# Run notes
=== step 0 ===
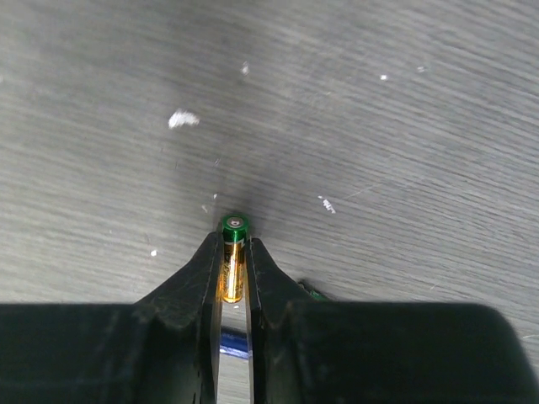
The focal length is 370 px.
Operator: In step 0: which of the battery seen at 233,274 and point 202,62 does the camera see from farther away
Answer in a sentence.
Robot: As for the battery seen at 233,274 and point 202,62, the farther away is the battery seen at 233,274.
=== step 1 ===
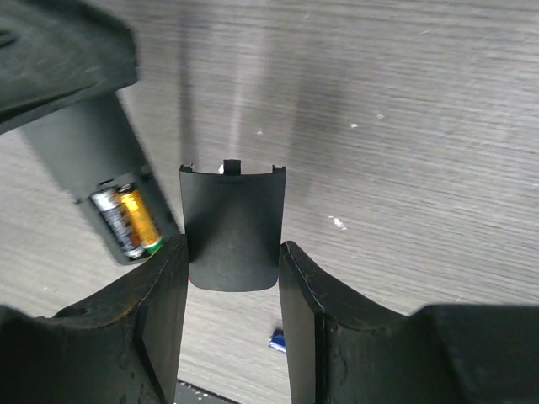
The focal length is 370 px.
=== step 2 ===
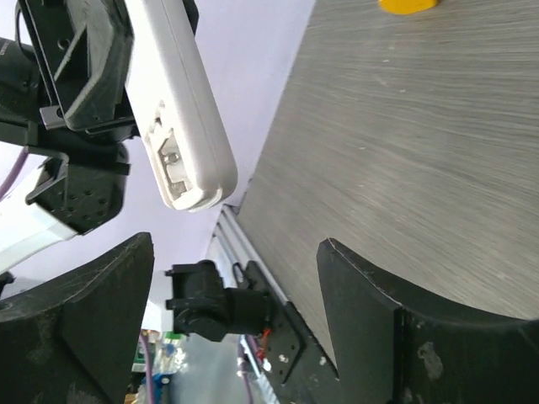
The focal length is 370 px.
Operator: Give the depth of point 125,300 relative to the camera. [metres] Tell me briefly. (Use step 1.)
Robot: From the lens, point 125,300 is about 0.078m away.
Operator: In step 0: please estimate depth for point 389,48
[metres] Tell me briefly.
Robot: The z-distance from the camera to point 389,48 is 0.116m.
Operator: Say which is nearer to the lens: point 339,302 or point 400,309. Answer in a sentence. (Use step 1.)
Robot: Between point 339,302 and point 400,309, the lens is nearest to point 339,302.
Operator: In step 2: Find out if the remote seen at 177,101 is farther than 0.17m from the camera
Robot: No.
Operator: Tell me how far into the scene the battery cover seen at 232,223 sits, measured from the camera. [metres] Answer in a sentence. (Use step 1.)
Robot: Looking through the camera, the battery cover seen at 232,223 is about 0.135m away.
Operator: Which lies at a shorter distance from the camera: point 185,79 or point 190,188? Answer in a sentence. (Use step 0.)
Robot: Out of point 185,79 and point 190,188, closest to the camera is point 185,79.
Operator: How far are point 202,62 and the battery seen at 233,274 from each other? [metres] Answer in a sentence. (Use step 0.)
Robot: The distance separating point 202,62 and the battery seen at 233,274 is roughly 0.083m.
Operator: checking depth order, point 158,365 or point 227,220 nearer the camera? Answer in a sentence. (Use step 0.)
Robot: Point 158,365 and point 227,220 differ in depth, and the closer of them is point 158,365.
